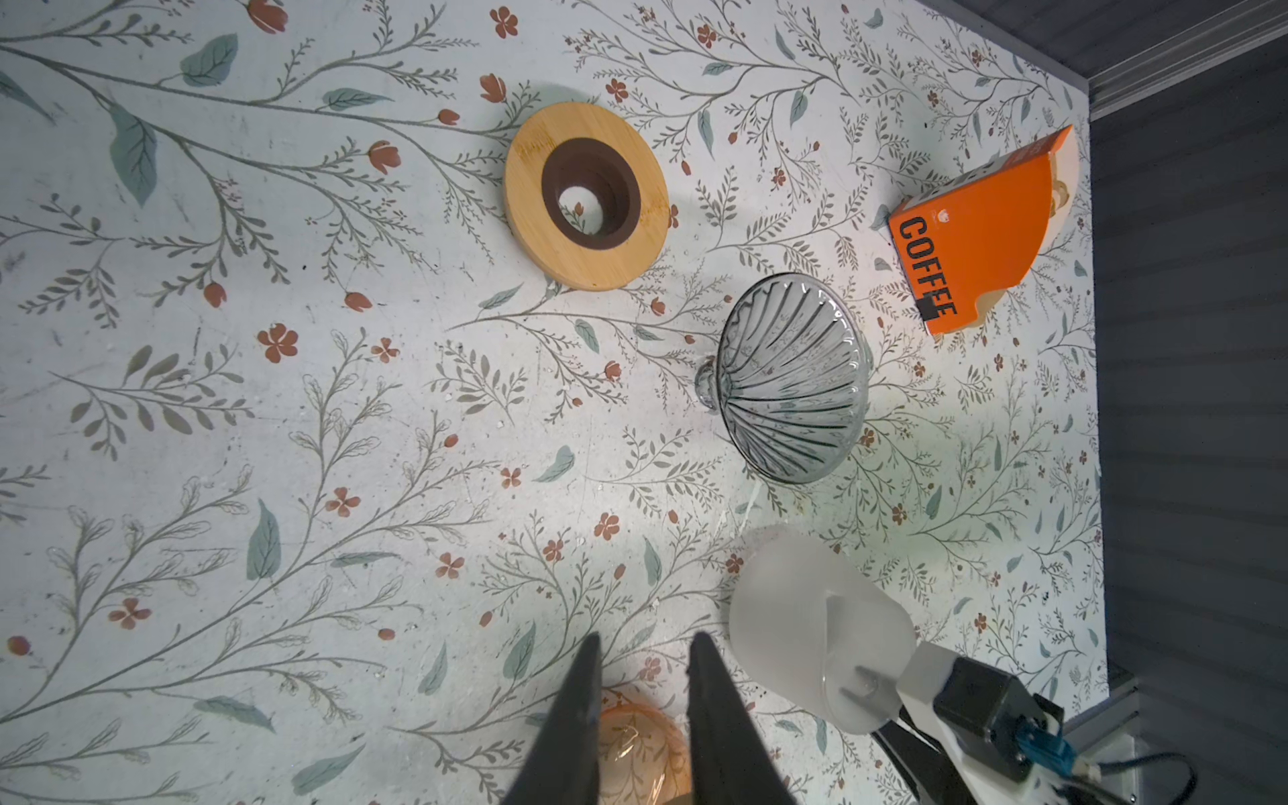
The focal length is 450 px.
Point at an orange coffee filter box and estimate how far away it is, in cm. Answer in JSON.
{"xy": [973, 230], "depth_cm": 35.7}
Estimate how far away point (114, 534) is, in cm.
19.6
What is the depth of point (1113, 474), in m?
0.610
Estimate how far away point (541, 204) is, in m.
0.251
